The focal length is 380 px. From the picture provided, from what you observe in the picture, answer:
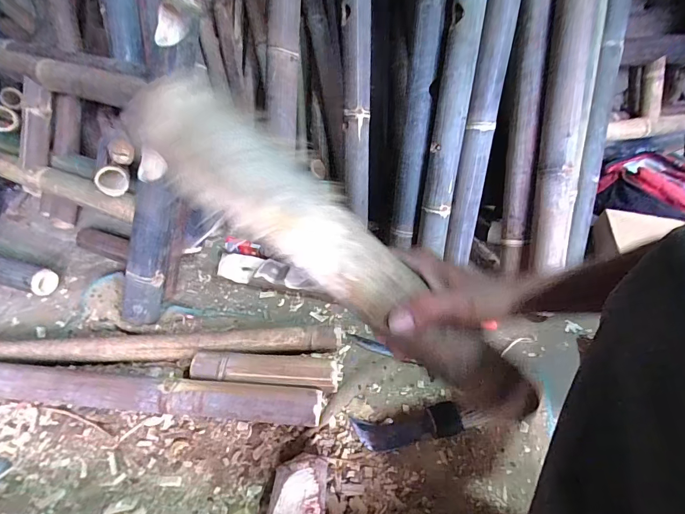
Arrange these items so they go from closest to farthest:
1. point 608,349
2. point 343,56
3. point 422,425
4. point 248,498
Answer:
point 608,349 → point 248,498 → point 422,425 → point 343,56

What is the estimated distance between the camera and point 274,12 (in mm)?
937

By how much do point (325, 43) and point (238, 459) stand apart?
1130 millimetres

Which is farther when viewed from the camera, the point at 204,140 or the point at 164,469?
the point at 164,469

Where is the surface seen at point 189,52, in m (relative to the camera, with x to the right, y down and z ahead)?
(-0.266, -0.354, 0.664)

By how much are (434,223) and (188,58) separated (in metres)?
0.57

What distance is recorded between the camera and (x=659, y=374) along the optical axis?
0.20m

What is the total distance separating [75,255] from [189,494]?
0.69m

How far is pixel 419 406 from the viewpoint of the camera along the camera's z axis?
66.3 cm

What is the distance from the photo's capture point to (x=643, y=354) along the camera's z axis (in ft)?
0.69

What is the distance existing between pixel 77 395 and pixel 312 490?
0.41 m

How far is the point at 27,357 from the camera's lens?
685mm

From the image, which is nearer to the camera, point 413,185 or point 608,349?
point 608,349

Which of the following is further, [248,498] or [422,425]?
[422,425]

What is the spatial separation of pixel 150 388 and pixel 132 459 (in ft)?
0.34

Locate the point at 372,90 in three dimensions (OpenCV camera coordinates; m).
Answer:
(0.085, -0.478, 1.099)

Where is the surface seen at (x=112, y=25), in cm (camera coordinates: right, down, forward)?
(-51.3, -51.5, 85.0)

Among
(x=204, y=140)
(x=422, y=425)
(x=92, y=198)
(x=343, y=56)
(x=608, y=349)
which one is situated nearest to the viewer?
(x=608, y=349)

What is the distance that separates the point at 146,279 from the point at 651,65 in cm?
144.1

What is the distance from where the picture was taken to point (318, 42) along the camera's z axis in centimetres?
117.5

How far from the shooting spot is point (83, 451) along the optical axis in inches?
23.47

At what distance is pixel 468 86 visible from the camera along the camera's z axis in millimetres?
758

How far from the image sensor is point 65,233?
40.54 inches
